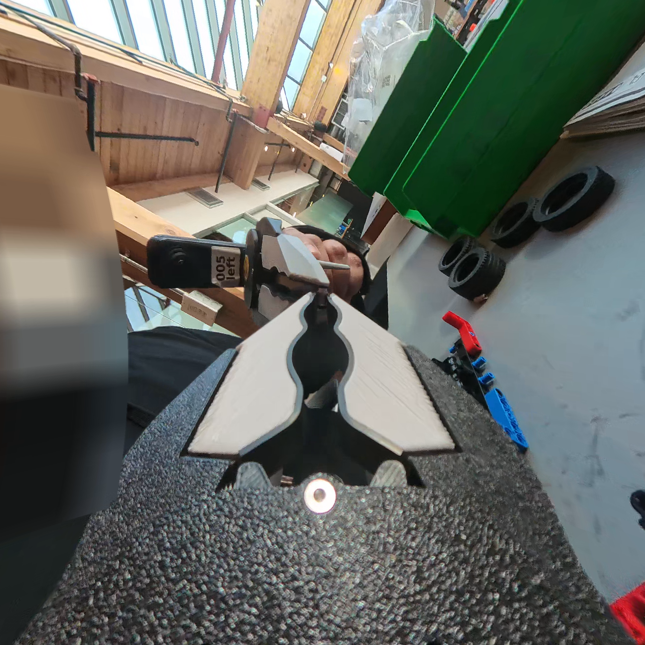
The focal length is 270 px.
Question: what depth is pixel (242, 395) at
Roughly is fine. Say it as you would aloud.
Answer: Eight centimetres.

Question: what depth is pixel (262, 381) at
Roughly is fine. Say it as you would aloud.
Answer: Eight centimetres.

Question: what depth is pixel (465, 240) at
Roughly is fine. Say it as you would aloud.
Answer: Twenty-seven centimetres.

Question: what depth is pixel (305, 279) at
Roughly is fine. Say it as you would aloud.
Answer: Fifteen centimetres.

